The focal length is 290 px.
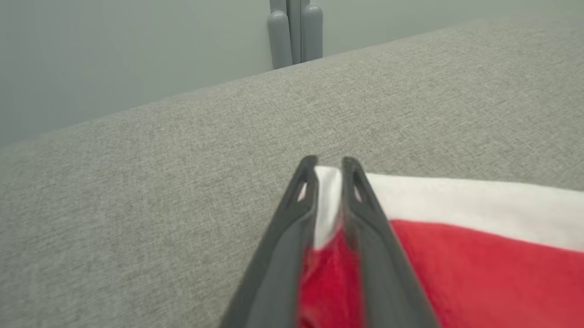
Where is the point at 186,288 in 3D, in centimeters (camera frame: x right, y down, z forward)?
(-3.8, 4.4, 10.8)

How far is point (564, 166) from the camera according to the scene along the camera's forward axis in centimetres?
13.3

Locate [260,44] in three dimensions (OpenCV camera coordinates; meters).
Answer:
(-0.058, -0.226, 0.540)

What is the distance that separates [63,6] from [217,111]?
0.385 metres

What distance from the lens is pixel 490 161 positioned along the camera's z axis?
0.137 meters

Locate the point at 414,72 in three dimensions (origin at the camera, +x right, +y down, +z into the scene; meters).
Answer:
(0.086, -0.064, 0.192)

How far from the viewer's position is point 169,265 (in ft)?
0.375

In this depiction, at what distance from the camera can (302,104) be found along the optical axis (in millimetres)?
175

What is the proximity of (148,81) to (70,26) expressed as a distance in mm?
129

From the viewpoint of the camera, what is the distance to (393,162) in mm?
140

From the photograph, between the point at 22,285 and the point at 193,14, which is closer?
the point at 22,285

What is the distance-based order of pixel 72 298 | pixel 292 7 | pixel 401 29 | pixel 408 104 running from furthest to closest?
pixel 401 29, pixel 292 7, pixel 408 104, pixel 72 298

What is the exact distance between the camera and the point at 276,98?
0.180 metres

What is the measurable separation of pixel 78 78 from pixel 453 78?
0.533 meters

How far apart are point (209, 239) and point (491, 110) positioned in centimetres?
17.2

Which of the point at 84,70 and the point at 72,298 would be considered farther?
the point at 84,70

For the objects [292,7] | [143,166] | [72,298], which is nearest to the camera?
[72,298]

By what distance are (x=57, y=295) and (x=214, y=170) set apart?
0.240 ft

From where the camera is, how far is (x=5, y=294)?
0.362 ft

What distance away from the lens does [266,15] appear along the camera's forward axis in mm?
502

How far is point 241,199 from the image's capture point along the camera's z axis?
132mm

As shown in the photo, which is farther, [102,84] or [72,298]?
[102,84]

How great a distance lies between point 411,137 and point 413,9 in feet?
1.895
